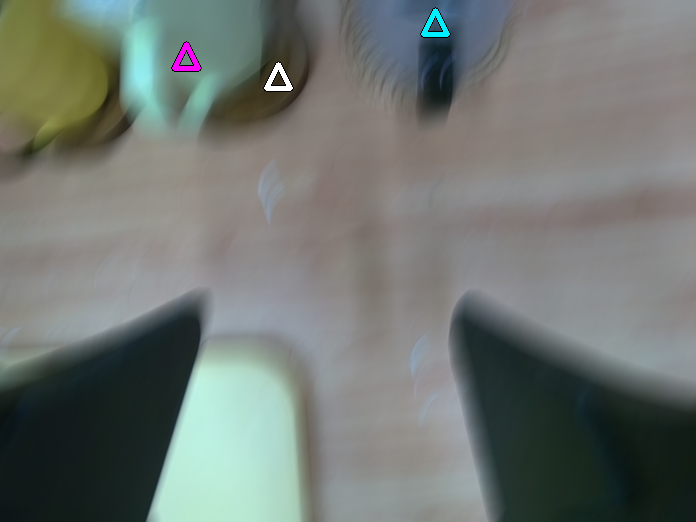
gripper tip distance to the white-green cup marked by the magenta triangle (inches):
5.8
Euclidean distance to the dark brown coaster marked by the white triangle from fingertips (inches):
7.4
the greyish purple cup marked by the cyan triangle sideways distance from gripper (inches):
1.8 right
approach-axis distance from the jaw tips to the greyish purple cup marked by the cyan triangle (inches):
4.6
